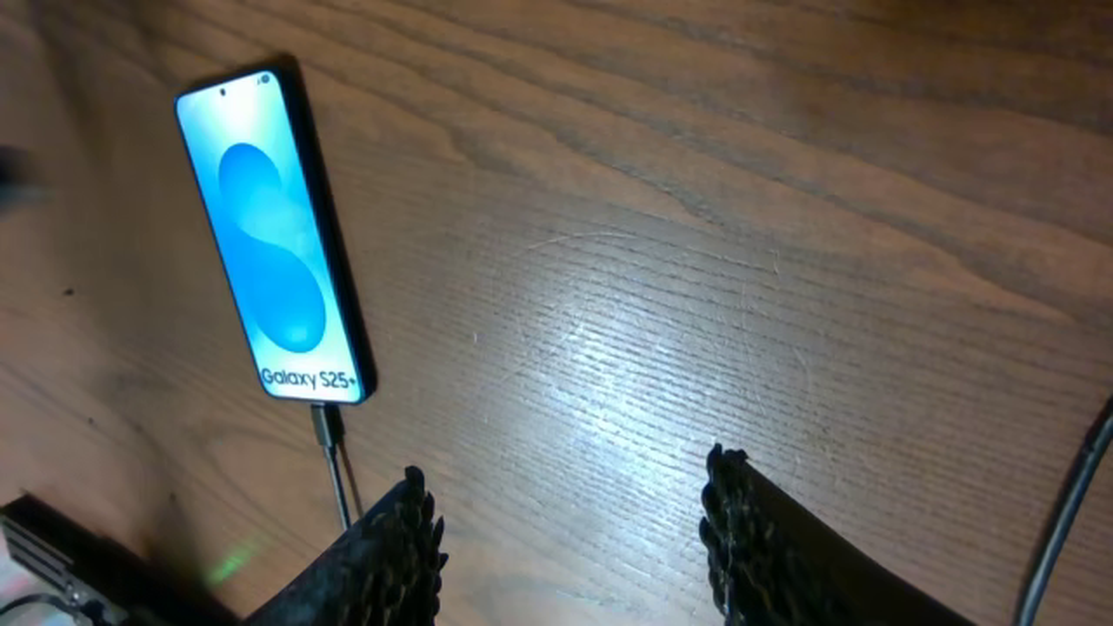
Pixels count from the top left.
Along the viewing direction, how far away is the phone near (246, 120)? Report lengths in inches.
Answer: 9.7 in
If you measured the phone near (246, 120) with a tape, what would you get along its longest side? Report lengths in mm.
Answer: 156 mm
